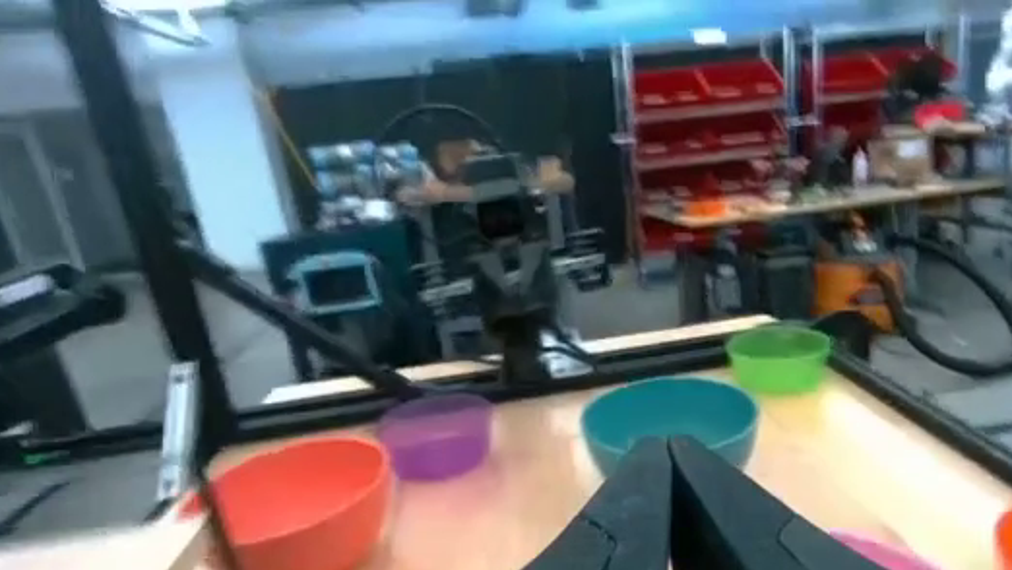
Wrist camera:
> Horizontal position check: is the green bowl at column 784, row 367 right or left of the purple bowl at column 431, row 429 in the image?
Right.
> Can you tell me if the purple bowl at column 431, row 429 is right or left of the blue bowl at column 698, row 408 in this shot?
Left.
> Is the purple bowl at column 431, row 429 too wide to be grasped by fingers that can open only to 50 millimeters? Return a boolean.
True
